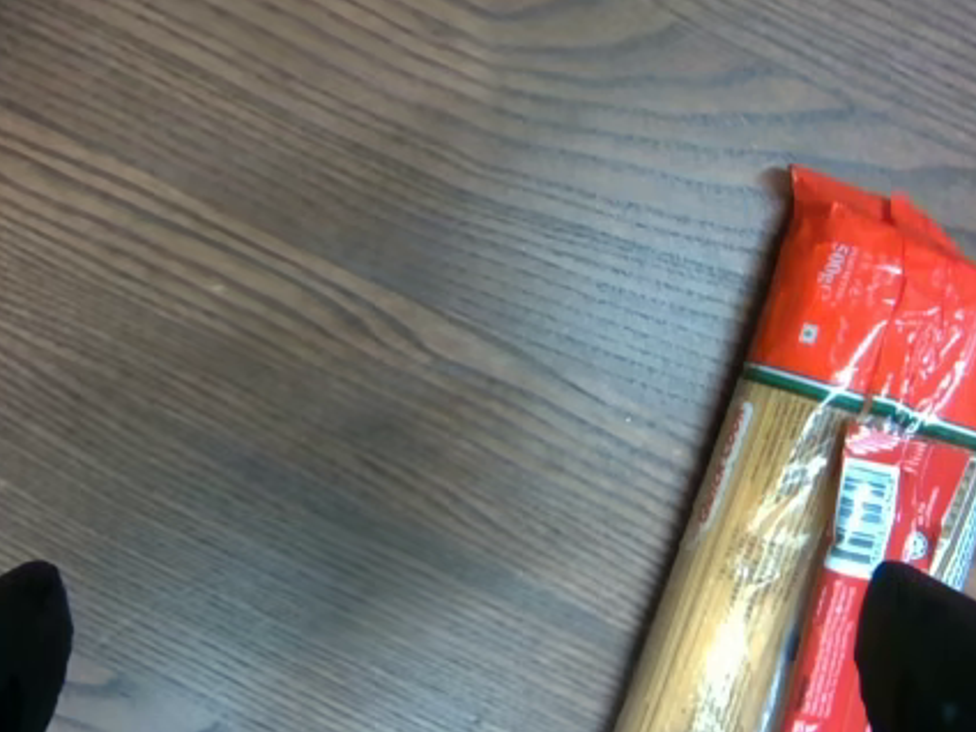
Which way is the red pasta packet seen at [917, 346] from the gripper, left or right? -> Right.
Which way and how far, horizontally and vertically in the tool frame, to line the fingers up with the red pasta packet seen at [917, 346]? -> 13.5 centimetres right and 2.4 centimetres down.
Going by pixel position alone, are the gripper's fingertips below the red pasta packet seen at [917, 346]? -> Yes.
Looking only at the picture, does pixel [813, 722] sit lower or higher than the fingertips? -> Lower.
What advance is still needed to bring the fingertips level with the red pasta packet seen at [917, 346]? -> 12.2 centimetres.
